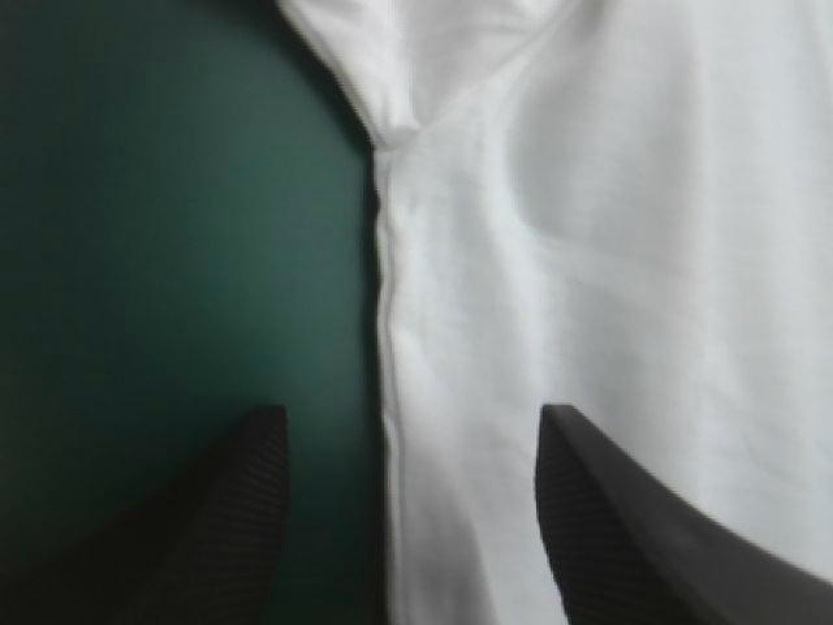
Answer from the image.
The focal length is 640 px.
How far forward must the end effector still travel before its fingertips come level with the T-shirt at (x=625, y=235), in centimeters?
Around 5.2 centimeters to go.
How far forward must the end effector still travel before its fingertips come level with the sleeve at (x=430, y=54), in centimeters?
Around 5.8 centimeters to go.
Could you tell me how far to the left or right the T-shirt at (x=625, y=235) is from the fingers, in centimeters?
From here, 5.2 centimeters right.
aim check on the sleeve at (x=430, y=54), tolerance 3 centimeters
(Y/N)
N.
